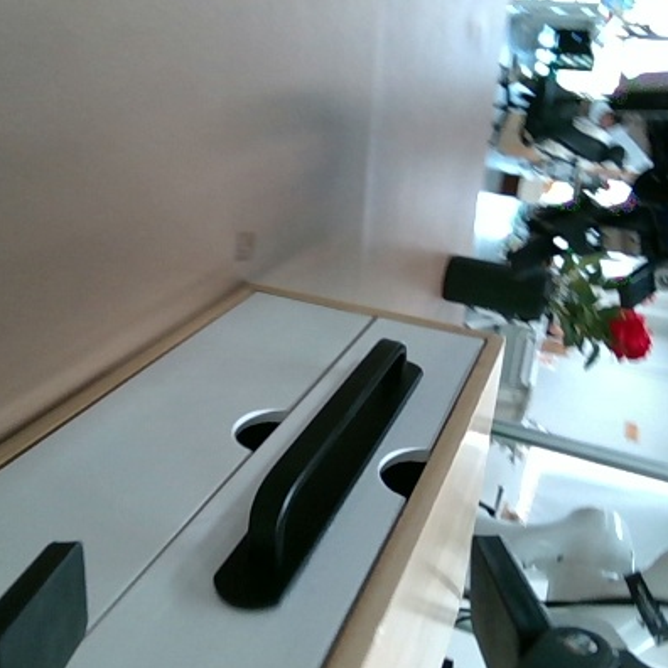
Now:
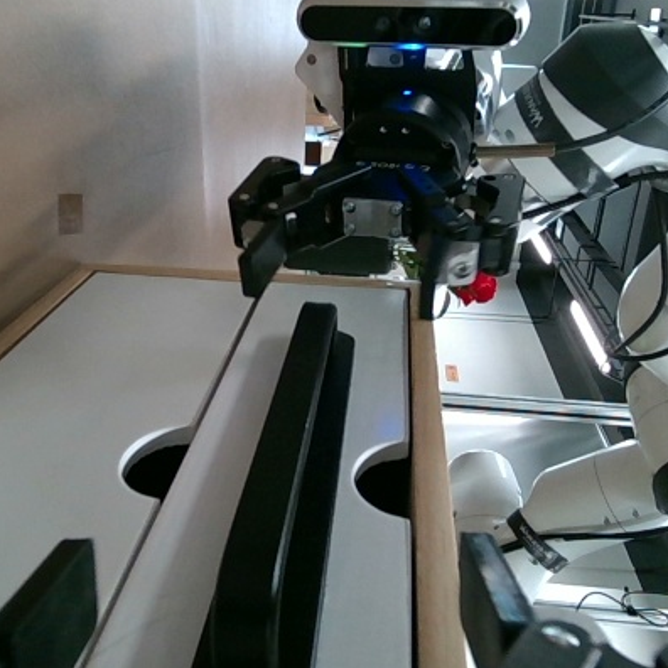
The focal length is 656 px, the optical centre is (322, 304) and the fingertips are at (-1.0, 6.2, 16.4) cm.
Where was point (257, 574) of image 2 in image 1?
[280, 493]
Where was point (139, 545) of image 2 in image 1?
[232, 474]
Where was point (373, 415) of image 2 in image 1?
[413, 428]
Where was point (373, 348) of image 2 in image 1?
[436, 380]
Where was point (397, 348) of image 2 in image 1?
[454, 384]
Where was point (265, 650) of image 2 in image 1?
[274, 537]
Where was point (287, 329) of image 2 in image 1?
[363, 355]
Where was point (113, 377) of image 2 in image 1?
[246, 369]
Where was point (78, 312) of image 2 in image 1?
[235, 320]
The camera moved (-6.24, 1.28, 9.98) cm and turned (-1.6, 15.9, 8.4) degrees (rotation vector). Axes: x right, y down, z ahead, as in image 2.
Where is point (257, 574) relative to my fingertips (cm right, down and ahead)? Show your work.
Same point in image 1: (280, 493)
Lens distortion: small
Corrected for the turn = (280, 493) rotated by (1.6, -15.9, -8.4) degrees = (120, 501)
Parallax in x = 120 - 257 = -137 px
Pixels from centre = 120 - 322 = -202 px
Depth = (focal length * move right - pixels from centre * move ahead) / parallax = (656 * (-6.24) - (-202) * 9.98) / (-137) = (-4093.44 - (-2015.96)) / (-137) = -2077.48 / (-137) = 15.2 cm
Right of the camera = (x - centre x) * depth / focal length = (257 - 322) * 15.2 / 656 = -1.5 cm
Down from the camera = (y - centre y) * depth / focal length = (574 - 304) * 15.2 / 656 = 6.3 cm
Offset = (right, down, depth) - fingertips = (-1.5, 6.3, 15.2) - (-1.0, 6.2, 16.4) = (-0.5, 0.1, -1.2) cm
Would the fingertips close on that exact spot? yes
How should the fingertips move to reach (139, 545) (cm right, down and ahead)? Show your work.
Same point in image 1: (232, 474)
Lens distortion: small
Corrected for the turn = (232, 474) rotated by (1.6, -15.9, -8.4) degrees = (63, 493)
Parallax in x = 63 - 139 = -76 px
Pixels from centre = 63 - 322 = -259 px
Depth = (focal length * move right - pixels from centre * move ahead) / parallax = (656 * (-6.24) - (-259) * 9.98) / (-76) = (-4093.44 - (-2584.82)) / (-76) = -1508.62 / (-76) = 19.9 cm
Right of the camera = (x - centre x) * depth / focal length = (139 - 322) * 19.9 / 656 = -5.6 cm
Down from the camera = (y - centre y) * depth / focal length = (545 - 304) * 19.9 / 656 = 7.3 cm
Offset = (right, down, depth) - fingertips = (-5.6, 7.3, 19.9) - (-1.0, 6.2, 16.4) = (-4.6, 1.1, 3.5) cm
Would the fingertips close on that exact spot? no
